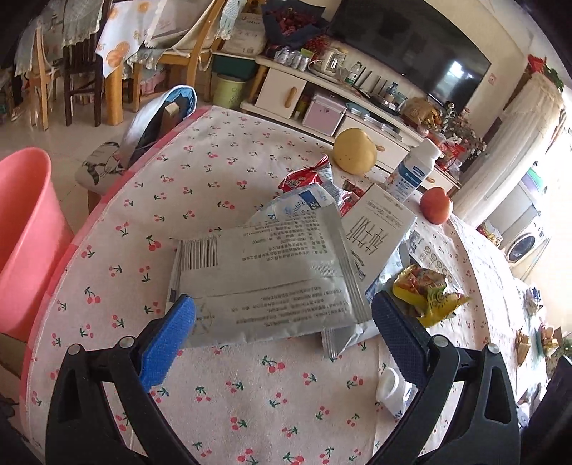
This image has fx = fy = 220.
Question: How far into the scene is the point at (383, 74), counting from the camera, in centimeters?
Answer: 115.1 centimeters

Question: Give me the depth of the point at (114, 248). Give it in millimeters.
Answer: 152 millimeters

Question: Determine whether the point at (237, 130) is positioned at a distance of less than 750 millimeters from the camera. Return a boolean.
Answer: true

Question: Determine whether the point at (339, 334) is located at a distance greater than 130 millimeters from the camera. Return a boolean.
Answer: true

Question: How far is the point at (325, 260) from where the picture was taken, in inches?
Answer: 6.0 inches

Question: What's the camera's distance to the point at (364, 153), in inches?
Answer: 12.9 inches

